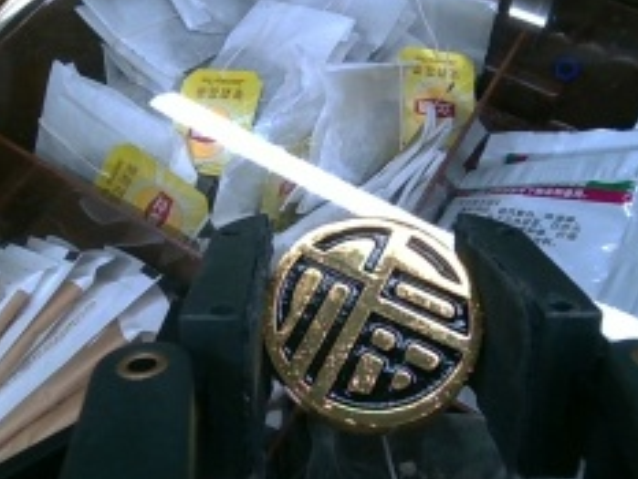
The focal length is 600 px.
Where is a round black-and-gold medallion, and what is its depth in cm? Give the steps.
Pixel: (371, 316)
Opposite edges: (343, 223), (397, 424)
Span in the image = √((397 - 343)² + (424 - 223)²) = 208 px
Actual span ≈ 3.0 cm
Distance from the camera = focal length × actual span / span in the image = 600 × 3.0 / 208 = 8.7 cm
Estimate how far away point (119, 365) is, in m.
0.068
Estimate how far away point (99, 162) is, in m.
0.168
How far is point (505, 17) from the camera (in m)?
0.187
